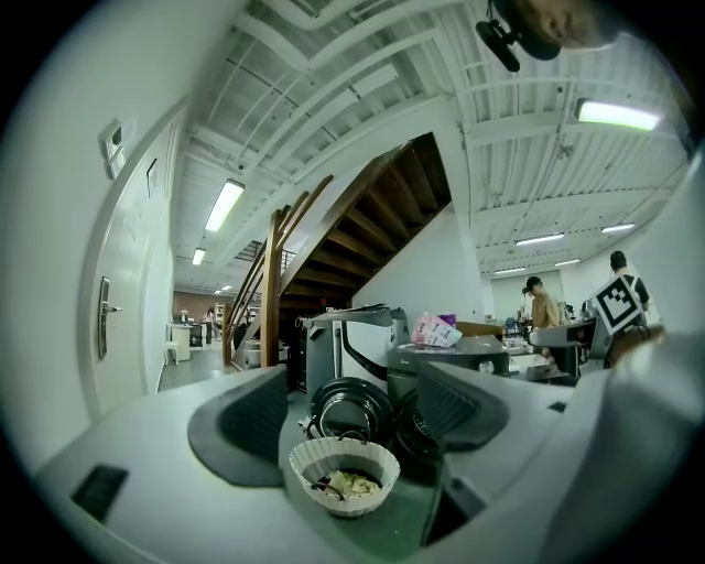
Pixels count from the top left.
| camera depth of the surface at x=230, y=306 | 283.2 cm |
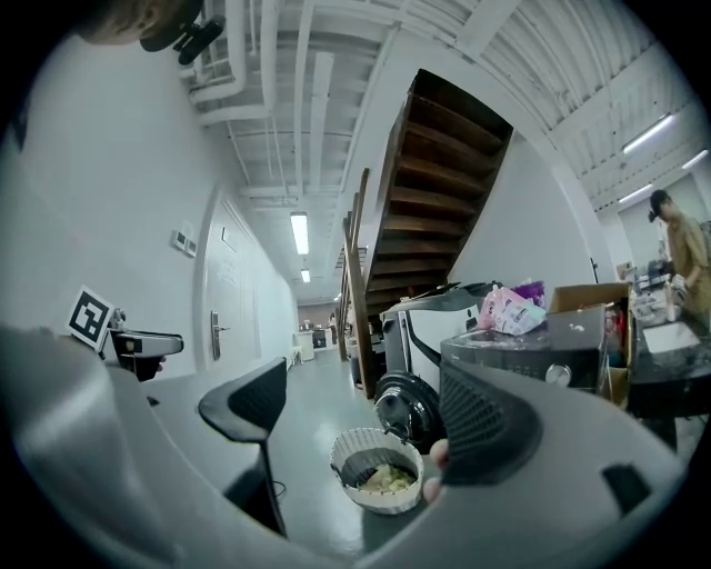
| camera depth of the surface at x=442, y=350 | 65.8 cm |
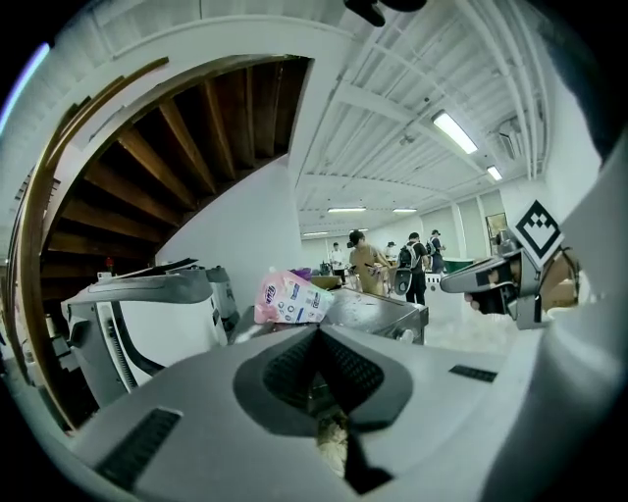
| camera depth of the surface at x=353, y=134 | 159.4 cm |
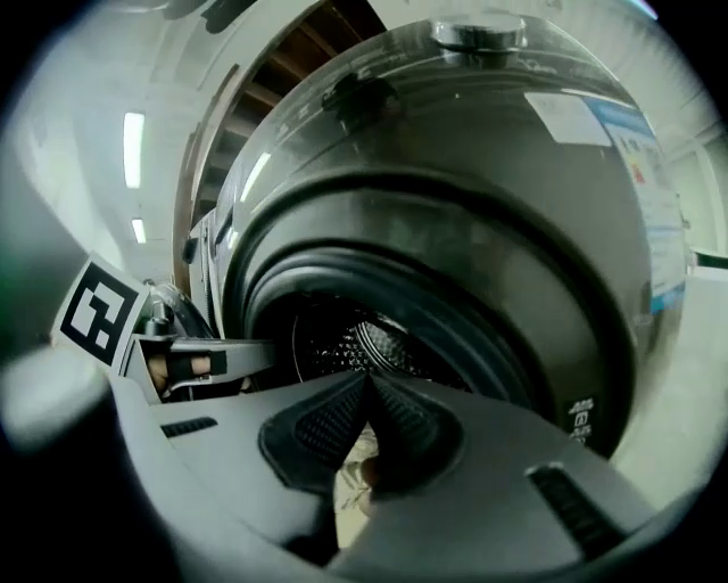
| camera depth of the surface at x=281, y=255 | 14.2 cm |
